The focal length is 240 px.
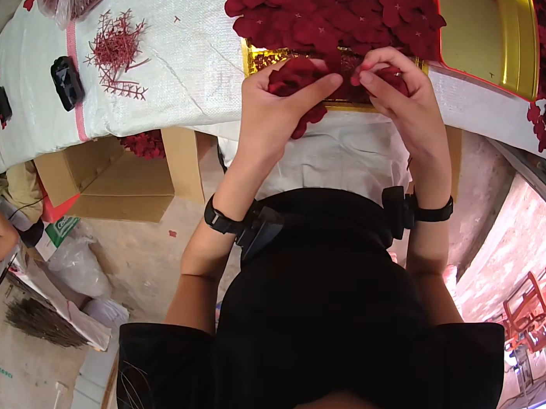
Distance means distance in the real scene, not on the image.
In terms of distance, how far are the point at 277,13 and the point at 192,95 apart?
17.0 centimetres

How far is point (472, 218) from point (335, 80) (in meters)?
1.481

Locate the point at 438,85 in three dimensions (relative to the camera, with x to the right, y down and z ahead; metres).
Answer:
(0.245, -0.182, 0.261)

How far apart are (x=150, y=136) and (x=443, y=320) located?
41.02 inches

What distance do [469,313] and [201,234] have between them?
293.4 centimetres

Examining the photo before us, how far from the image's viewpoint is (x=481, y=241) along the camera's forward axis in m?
1.149

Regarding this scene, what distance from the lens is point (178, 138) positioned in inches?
22.35

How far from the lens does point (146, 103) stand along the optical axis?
314mm

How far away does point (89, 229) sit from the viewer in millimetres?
1359

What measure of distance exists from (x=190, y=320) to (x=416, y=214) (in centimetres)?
29.8

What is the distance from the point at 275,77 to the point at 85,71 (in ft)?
1.214

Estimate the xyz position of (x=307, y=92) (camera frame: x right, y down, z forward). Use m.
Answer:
(0.031, -0.099, 0.195)

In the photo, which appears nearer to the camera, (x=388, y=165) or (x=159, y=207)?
(x=388, y=165)

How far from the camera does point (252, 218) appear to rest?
27.8 cm

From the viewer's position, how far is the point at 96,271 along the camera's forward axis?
1.411 meters

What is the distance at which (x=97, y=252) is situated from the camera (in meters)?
1.474

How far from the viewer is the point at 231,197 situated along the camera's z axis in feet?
0.833

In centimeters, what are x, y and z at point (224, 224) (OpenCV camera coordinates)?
(-5.5, 2.3, 27.1)

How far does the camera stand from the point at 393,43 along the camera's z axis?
0.206m
